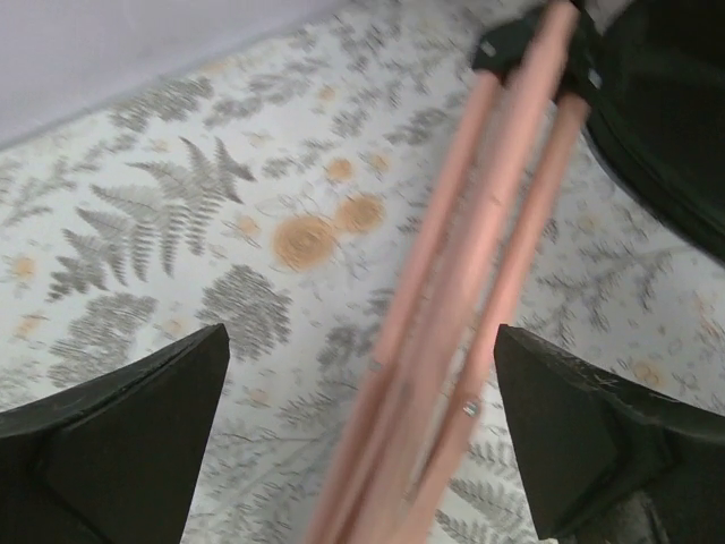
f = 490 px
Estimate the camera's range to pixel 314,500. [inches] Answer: 10.0in
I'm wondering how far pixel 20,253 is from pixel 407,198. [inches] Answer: 10.5in
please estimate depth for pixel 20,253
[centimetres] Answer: 33.3cm
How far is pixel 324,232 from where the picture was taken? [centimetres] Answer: 31.7cm
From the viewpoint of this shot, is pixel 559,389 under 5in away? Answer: yes
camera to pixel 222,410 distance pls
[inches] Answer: 10.9in
